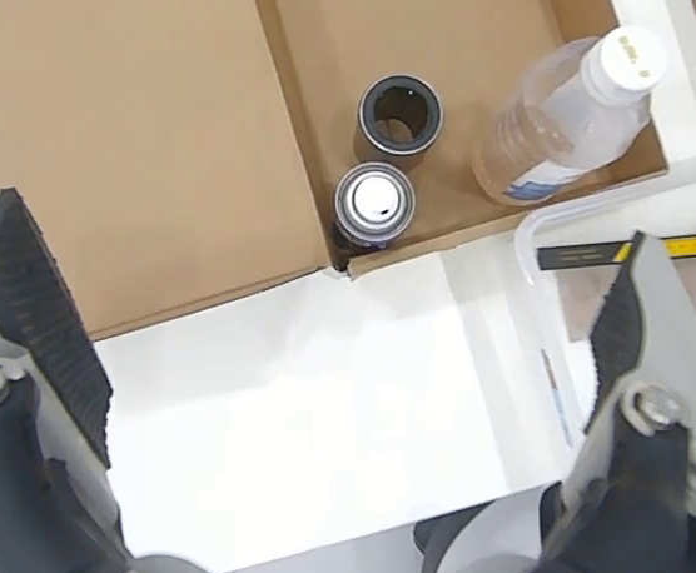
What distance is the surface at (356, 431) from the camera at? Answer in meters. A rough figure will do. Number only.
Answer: 0.42
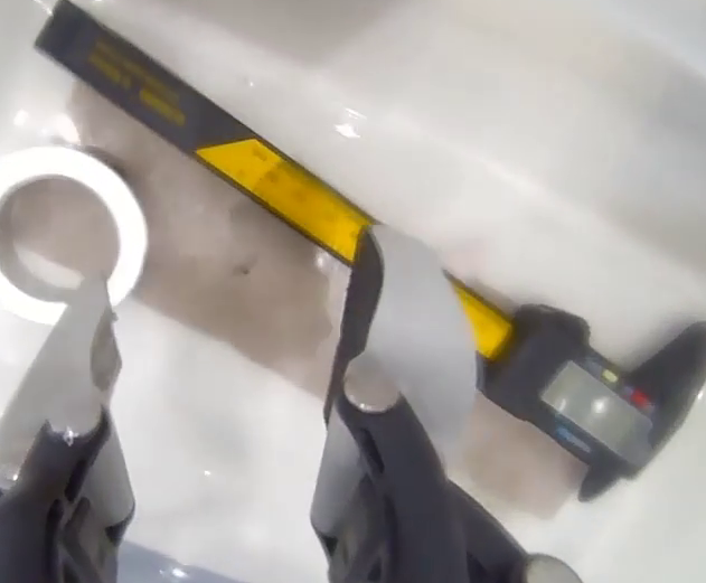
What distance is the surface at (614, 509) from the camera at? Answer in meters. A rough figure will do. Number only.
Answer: 0.22
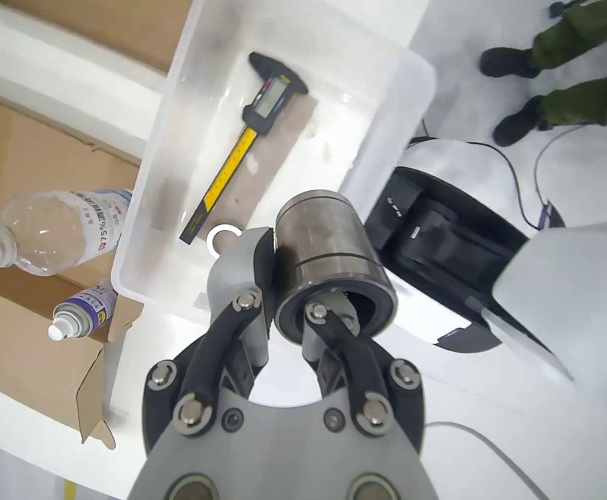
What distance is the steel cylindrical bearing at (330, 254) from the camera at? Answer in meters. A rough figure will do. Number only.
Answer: 0.11
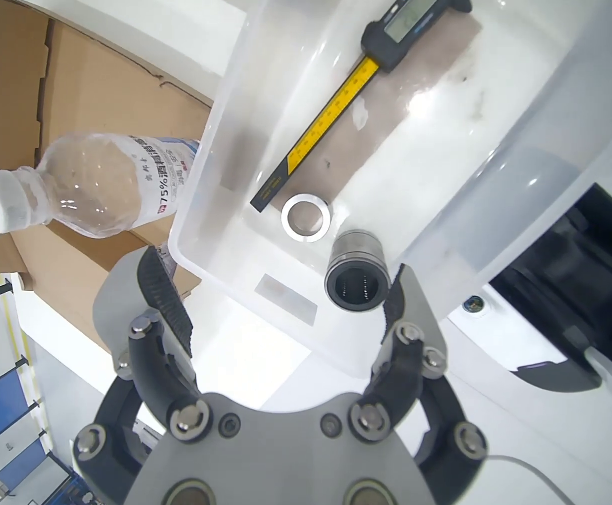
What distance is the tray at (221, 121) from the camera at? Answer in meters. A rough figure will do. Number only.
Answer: 0.14
